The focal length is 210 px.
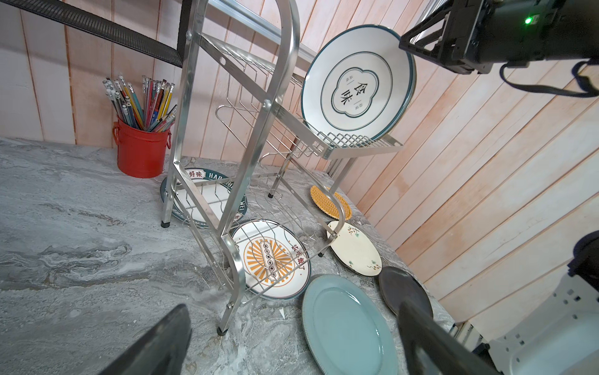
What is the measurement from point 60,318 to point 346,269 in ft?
1.797

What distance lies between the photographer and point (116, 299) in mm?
309

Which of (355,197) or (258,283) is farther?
(355,197)

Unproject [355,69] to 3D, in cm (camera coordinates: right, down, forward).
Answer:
(11.2, -20.7, 37.7)

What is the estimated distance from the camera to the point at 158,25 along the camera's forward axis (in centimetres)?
44.9

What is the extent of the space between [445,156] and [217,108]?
766mm

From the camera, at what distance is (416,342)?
0.079m

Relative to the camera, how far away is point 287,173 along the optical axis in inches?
32.72

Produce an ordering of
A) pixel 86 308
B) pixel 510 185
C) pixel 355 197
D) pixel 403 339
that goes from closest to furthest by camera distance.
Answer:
pixel 403 339 < pixel 86 308 < pixel 510 185 < pixel 355 197

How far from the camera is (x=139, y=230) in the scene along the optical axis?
398 mm

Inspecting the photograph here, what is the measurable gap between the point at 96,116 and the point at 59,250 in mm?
312

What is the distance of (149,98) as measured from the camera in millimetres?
448

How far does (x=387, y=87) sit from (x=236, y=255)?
1.145 feet

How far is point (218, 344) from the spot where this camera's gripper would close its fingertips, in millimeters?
308

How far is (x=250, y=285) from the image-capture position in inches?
16.45

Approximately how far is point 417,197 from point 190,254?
0.778 meters

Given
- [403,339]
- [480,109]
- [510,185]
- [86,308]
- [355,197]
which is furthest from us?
[355,197]

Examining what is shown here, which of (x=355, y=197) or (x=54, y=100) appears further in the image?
(x=355, y=197)

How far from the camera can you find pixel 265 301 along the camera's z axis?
41.1 centimetres

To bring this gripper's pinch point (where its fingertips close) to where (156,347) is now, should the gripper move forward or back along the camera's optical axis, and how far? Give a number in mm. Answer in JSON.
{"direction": "back", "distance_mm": 23}

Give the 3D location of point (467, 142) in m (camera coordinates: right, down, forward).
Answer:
(0.569, -0.157, 0.685)

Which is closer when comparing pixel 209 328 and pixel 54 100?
pixel 209 328

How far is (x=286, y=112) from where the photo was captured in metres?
0.196

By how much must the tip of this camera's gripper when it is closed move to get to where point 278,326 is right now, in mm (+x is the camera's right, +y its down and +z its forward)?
(-27, 179, 295)

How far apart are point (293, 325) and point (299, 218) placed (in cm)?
29.7

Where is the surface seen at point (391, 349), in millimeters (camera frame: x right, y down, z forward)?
(207, 306, 441)

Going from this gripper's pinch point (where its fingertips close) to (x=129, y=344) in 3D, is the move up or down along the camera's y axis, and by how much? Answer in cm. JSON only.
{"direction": "down", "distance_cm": 13.8}
